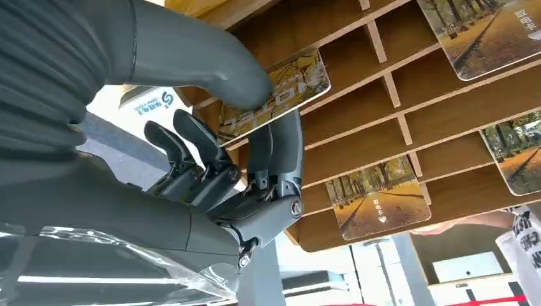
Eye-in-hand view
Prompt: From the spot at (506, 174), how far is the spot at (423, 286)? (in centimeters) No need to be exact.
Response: 324 centimeters

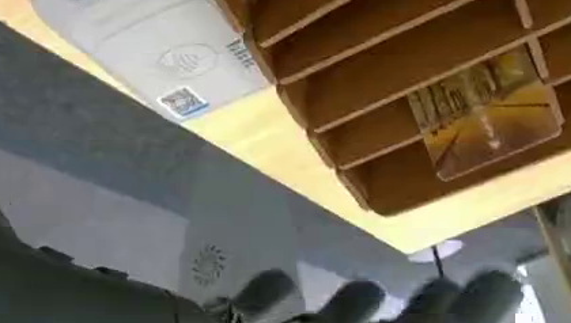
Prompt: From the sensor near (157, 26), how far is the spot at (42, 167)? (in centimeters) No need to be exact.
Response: 159 centimeters

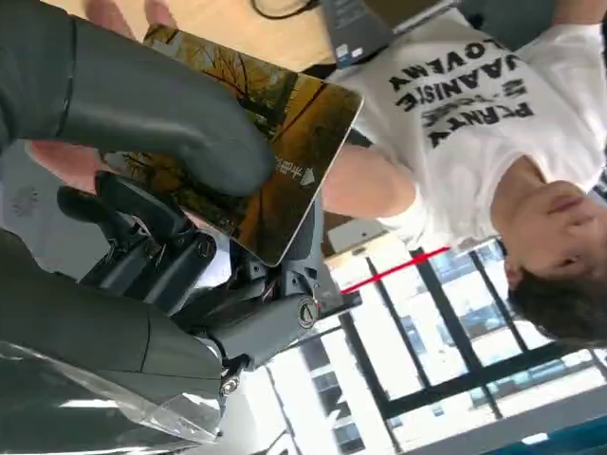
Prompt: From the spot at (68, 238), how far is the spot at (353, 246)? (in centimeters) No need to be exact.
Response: 173 centimeters

